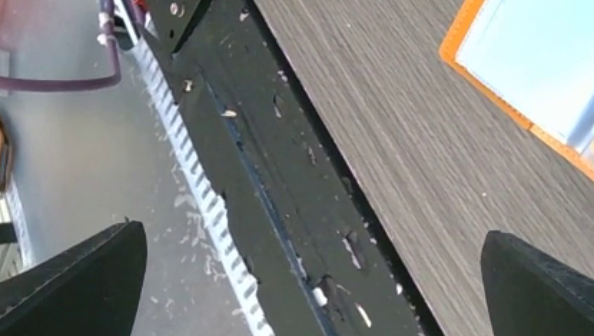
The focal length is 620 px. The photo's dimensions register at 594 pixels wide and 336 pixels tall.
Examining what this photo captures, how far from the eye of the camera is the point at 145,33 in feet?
1.577

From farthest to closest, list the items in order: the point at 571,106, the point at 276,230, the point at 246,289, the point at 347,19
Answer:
1. the point at 246,289
2. the point at 276,230
3. the point at 347,19
4. the point at 571,106

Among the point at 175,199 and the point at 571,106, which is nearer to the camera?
the point at 571,106

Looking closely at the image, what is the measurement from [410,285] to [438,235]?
0.109ft

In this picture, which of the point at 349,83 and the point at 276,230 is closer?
the point at 349,83

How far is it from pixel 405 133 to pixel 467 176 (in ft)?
0.132

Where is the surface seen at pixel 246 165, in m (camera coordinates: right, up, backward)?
(-0.031, 0.002, -0.390)

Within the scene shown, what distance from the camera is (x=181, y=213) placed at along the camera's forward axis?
0.456 m

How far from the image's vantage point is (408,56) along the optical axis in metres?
0.291

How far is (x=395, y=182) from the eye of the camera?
0.300 m

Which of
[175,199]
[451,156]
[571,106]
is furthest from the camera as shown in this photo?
[175,199]

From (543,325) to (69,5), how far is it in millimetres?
594

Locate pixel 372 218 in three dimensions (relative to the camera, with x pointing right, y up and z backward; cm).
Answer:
(3.9, -2.6, -31.8)

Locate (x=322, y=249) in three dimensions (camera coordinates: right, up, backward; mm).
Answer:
(15, -45, -343)

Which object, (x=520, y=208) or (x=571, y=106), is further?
(x=520, y=208)

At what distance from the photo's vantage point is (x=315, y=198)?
1.132 feet

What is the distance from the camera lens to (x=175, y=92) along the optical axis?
1.476ft

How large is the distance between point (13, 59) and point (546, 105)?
0.683 meters

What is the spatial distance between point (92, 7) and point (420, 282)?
0.417m

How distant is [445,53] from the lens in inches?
10.65

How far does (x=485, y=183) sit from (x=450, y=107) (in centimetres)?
3.8

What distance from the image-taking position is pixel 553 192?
0.238m

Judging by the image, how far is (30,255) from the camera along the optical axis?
2.397 ft
